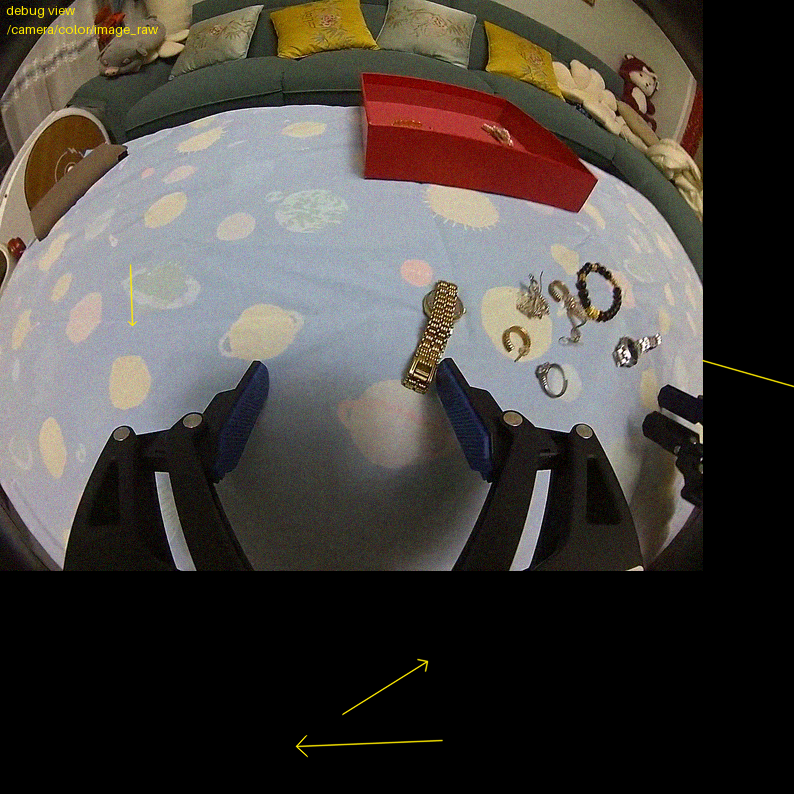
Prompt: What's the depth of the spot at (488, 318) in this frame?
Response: 140 mm

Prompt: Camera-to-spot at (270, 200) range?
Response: 191 mm

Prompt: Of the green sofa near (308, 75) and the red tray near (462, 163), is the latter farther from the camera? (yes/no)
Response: No

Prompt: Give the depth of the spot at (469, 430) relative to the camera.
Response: 77 mm

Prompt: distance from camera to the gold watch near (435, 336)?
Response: 129 mm

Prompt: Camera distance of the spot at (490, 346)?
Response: 131 mm

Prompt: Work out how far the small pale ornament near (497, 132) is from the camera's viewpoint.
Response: 284 mm

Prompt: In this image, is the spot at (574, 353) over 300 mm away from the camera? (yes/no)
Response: No

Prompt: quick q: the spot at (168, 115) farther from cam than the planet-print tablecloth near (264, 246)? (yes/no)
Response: Yes

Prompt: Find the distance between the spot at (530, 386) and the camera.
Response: 117 mm

